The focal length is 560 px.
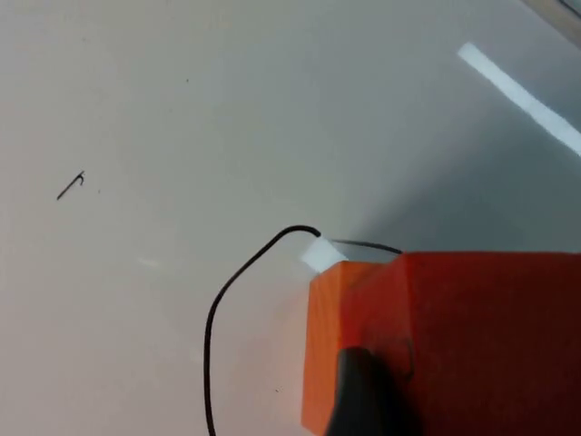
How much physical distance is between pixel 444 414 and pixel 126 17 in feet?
0.618

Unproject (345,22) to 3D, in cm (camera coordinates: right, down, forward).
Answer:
(2.1, -8.5, 23.2)

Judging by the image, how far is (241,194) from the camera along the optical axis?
20.7 centimetres

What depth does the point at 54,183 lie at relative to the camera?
0.198 metres

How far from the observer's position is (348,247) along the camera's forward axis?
0.685 feet

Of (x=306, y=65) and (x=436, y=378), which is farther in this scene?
(x=306, y=65)

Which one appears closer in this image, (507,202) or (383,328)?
(383,328)

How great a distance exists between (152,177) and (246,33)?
0.071 meters

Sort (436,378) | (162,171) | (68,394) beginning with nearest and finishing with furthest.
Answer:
(436,378) < (68,394) < (162,171)

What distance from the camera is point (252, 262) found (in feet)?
0.661

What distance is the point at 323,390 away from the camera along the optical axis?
16.3cm

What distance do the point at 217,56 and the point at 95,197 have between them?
0.072 m

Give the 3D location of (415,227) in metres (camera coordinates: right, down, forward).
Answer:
(0.047, 0.000, 0.215)

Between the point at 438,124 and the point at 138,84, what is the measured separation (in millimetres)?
119

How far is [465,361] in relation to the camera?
0.322ft

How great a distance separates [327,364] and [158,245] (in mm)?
76

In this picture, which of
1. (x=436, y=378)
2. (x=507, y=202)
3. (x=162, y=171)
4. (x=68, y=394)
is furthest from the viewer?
(x=507, y=202)

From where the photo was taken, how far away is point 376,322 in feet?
0.388

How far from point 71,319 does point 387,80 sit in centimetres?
15.0

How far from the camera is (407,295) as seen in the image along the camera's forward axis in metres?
0.103

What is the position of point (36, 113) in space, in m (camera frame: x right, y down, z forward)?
(-0.092, -0.041, 0.202)

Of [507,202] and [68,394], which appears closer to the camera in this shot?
[68,394]

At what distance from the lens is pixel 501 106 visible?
23.5cm
